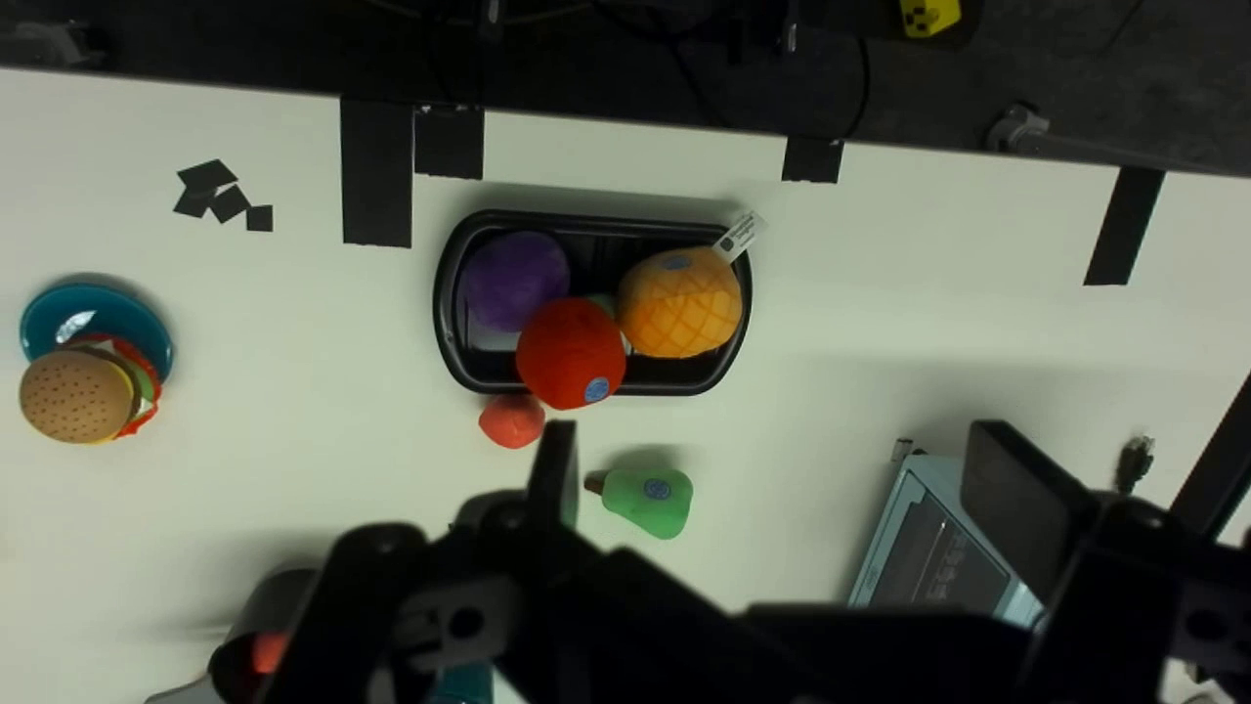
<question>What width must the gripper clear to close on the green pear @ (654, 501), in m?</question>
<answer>0.08 m</answer>
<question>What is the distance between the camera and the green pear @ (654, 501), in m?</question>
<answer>0.64 m</answer>
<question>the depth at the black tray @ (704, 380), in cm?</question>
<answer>63 cm</answer>
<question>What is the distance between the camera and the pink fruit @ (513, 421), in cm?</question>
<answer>59 cm</answer>
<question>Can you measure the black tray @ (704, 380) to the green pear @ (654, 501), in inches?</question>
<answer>5 in</answer>
